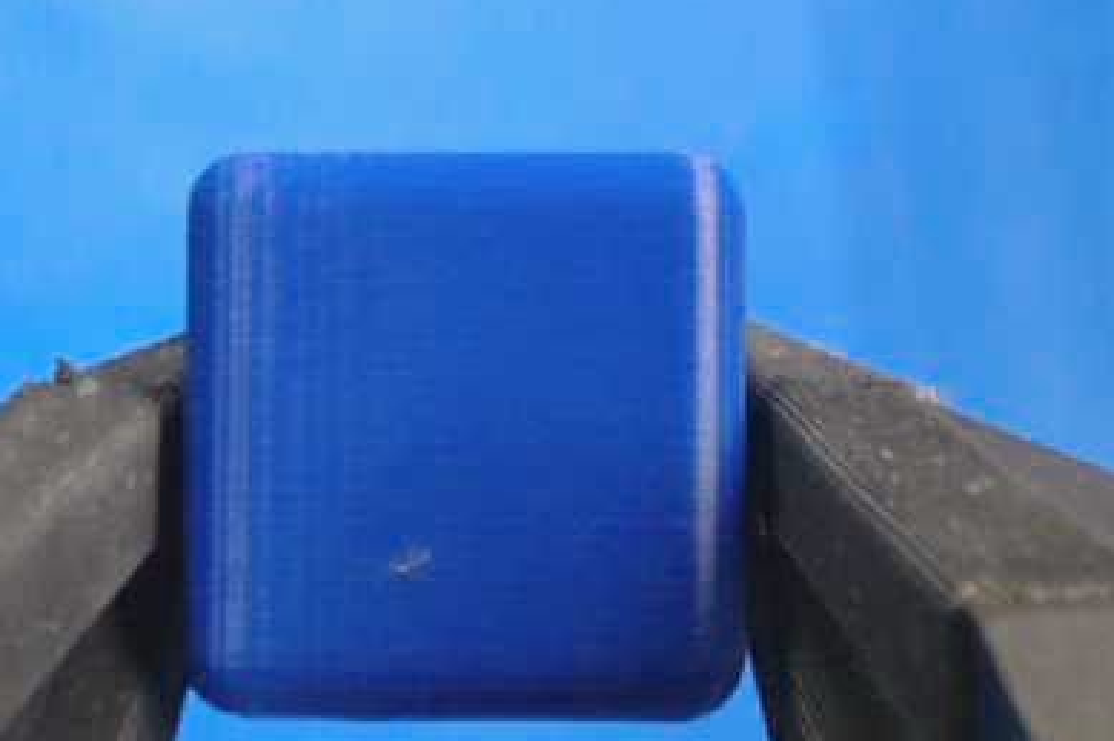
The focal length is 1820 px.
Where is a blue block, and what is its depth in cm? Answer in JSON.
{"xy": [465, 361], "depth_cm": 13.9}
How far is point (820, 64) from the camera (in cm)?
43.3
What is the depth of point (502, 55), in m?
0.44
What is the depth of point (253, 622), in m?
0.14
